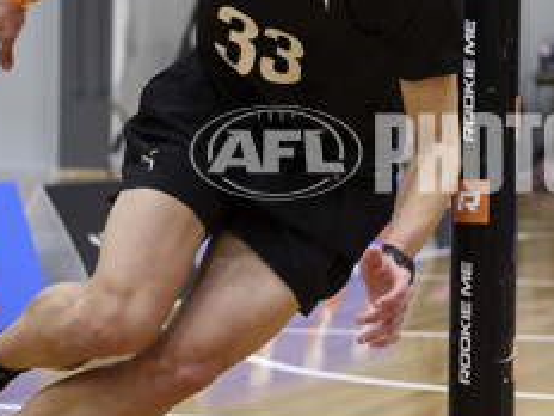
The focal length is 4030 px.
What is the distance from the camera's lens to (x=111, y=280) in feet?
26.1

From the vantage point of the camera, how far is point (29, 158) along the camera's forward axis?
3860 cm

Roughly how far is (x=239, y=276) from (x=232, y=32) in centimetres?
52

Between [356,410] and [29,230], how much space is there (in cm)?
383

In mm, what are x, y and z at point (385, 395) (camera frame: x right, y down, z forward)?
(361, 623, 13404)

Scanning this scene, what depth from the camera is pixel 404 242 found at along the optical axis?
25.1ft

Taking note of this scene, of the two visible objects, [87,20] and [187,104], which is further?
[87,20]

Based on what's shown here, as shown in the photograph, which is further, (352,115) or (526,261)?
(526,261)

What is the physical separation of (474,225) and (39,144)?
1179 inches

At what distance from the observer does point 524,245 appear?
977 inches

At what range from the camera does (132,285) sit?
796 centimetres

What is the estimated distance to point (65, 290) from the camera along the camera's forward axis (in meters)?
8.16

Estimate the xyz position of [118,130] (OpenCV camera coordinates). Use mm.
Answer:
(-1473, -720, 37502)

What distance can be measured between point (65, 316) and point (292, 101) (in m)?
0.71

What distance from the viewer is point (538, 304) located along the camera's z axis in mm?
18712

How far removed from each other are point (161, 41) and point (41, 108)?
1.55 m

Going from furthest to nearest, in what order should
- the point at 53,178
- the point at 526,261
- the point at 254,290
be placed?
the point at 53,178 → the point at 526,261 → the point at 254,290

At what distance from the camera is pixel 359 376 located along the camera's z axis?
14.2m

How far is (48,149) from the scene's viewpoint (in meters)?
38.5

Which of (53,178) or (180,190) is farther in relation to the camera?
(53,178)

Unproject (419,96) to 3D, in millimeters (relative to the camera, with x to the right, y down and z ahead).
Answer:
(283, -221, 8032)

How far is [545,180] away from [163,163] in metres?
27.1

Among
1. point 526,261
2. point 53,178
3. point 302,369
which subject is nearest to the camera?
point 302,369
